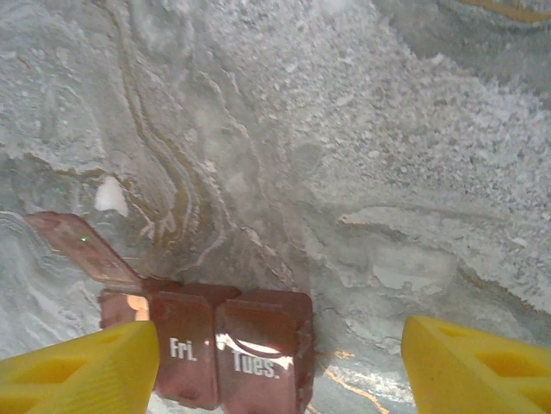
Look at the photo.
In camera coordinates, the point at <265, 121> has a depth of 0.124 m.
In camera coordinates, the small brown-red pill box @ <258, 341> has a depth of 0.104 m.
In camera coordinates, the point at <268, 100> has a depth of 0.123 m.
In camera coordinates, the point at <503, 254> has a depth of 0.097 m.
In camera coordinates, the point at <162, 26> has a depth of 0.140 m.
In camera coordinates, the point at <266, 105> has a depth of 0.124 m.
